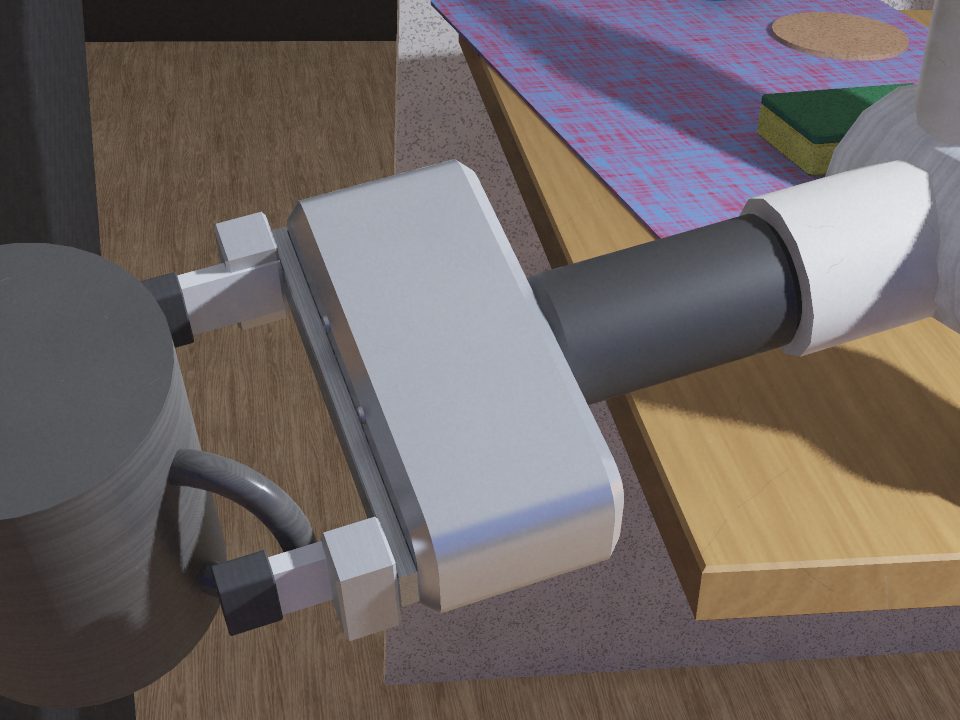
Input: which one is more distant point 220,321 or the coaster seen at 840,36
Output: The coaster seen at 840,36.
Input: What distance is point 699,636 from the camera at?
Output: 203.1 cm.
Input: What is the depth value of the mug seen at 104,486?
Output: 40.6 cm.
